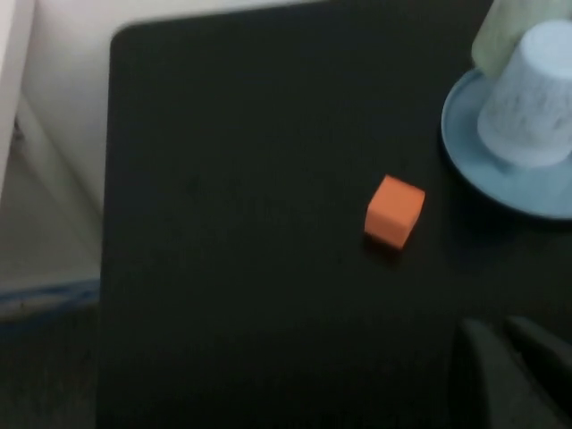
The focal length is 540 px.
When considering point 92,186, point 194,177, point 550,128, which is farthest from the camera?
point 92,186

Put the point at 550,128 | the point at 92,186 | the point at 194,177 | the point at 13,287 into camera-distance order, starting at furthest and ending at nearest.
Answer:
the point at 13,287 > the point at 92,186 > the point at 194,177 > the point at 550,128

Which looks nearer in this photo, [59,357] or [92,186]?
[92,186]

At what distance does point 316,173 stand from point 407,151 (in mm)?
84

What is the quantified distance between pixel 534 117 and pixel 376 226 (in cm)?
13.7

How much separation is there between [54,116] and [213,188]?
12.31 inches

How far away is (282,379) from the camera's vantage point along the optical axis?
0.385m

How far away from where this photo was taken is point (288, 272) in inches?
16.87

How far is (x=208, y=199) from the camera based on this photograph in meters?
0.467

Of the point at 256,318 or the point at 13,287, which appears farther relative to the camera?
the point at 13,287

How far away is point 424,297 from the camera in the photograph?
1.358ft

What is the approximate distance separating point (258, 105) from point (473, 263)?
0.244 meters

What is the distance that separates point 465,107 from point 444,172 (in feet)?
0.248

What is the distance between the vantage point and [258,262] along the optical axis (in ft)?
1.424

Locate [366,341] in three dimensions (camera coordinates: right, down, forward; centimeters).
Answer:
(5.8, 9.0, 39.7)

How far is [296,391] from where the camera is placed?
1.248 feet

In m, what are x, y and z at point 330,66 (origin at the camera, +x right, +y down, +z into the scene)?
(0.042, -0.152, 0.544)

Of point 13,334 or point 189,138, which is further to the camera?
point 13,334

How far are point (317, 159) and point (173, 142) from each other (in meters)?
0.134

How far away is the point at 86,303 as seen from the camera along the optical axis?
1.055 meters

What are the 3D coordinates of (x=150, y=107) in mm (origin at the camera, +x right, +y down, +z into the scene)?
(-132, -107, 524)

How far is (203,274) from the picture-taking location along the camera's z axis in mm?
430

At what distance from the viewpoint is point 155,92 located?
0.534 metres
